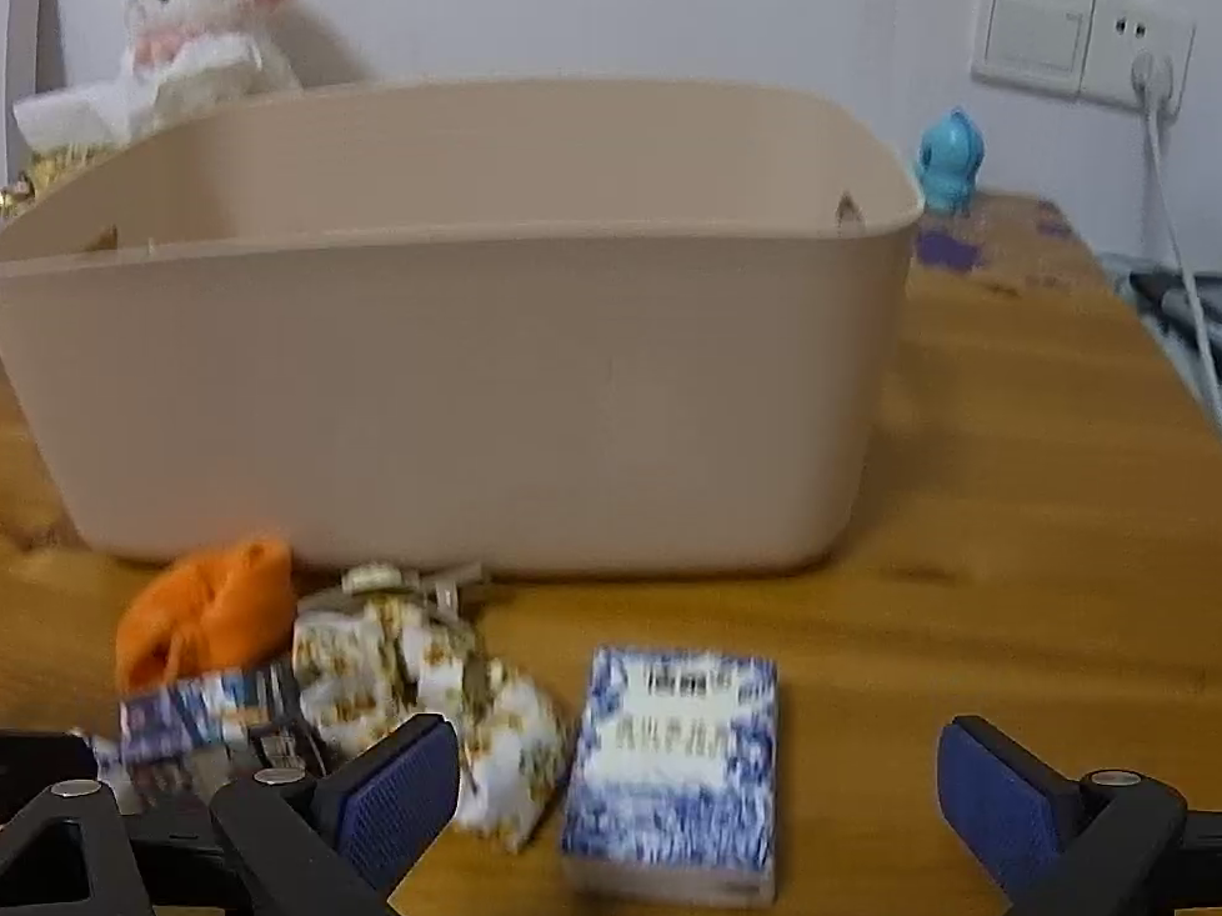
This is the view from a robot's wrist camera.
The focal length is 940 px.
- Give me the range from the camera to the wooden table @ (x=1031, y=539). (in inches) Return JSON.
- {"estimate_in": 12}
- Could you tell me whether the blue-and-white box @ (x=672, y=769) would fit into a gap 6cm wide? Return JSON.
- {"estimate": true}
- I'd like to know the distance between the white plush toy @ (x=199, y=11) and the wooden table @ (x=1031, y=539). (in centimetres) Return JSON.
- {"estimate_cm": 63}
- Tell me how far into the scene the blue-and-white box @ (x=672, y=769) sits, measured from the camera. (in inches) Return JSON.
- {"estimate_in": 8}
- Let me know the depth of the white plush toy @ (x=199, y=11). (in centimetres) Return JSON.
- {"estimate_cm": 52}
